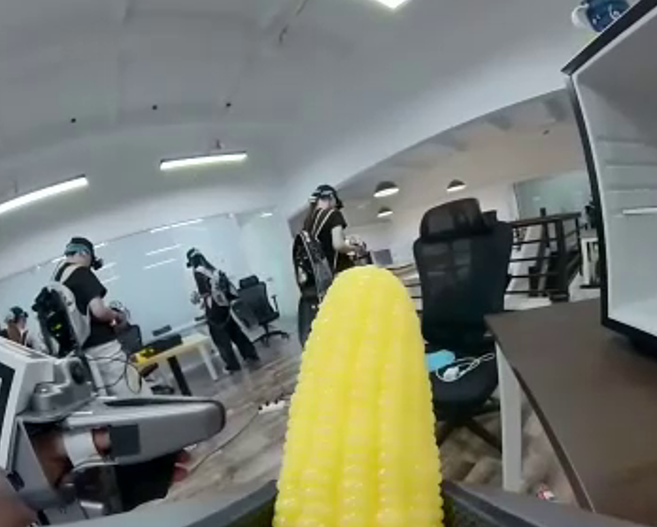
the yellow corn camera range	6.6 centimetres
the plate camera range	Not in frame
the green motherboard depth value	No green motherboard in view
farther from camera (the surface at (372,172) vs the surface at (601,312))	The surface at (372,172)
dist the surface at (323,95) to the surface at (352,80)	56.3 centimetres
